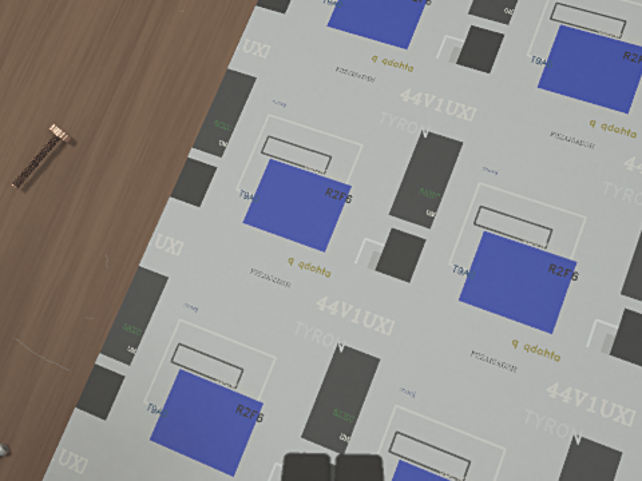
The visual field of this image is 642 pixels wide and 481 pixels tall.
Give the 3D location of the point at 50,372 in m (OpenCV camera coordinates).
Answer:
(-0.108, 0.053, 0.328)

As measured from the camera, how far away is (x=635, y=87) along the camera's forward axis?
12.39 inches

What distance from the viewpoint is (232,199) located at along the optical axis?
33.3cm

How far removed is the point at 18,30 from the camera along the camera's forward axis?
0.372m

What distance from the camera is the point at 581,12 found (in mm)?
326

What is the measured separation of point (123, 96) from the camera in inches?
13.93

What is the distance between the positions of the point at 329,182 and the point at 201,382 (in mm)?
94

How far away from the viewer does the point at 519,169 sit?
12.40 inches

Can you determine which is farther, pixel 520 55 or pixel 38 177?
pixel 38 177

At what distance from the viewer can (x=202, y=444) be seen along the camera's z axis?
31.0cm

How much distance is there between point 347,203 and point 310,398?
3.06 inches

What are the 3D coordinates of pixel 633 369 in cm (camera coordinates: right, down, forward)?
(11.2, 4.6, 28.9)

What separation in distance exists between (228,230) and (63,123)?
9.1cm

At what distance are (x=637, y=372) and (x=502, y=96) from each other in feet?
0.387

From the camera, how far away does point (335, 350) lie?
310mm

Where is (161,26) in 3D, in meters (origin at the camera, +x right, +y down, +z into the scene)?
(-0.070, -0.094, 0.359)

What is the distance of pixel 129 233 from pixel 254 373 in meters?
0.080

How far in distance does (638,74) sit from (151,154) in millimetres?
200

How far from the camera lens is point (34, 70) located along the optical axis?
36.5 centimetres
